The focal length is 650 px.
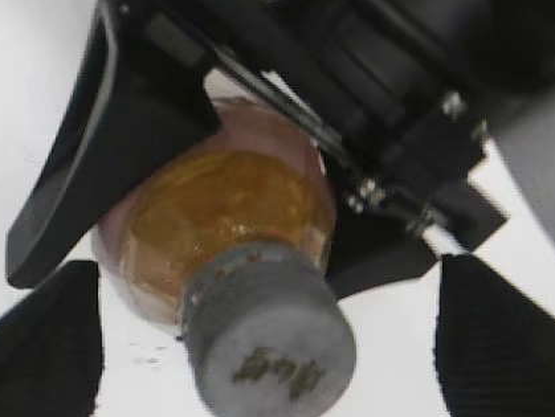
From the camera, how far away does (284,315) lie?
0.108 meters

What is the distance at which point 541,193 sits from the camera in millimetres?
84

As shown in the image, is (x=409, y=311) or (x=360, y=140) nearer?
(x=360, y=140)

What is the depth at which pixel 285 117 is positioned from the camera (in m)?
0.149

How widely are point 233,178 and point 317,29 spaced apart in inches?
1.42

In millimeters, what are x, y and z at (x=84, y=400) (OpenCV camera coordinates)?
(-32, 32, 111)

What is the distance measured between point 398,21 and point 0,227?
0.841 feet

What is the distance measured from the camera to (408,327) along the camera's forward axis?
0.411 meters

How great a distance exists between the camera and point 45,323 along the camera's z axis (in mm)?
95

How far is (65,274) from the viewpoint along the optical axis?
110mm

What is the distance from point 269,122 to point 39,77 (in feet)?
0.593

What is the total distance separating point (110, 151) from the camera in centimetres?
12.8

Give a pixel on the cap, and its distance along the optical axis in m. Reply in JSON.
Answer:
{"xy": [268, 355], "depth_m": 0.110}

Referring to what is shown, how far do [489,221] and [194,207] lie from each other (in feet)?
0.330

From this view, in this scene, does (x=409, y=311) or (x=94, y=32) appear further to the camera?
(x=409, y=311)

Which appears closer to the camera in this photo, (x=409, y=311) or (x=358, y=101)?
(x=358, y=101)

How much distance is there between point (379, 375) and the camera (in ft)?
1.376

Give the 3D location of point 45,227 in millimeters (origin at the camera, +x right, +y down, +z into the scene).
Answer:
(-51, 4, 143)
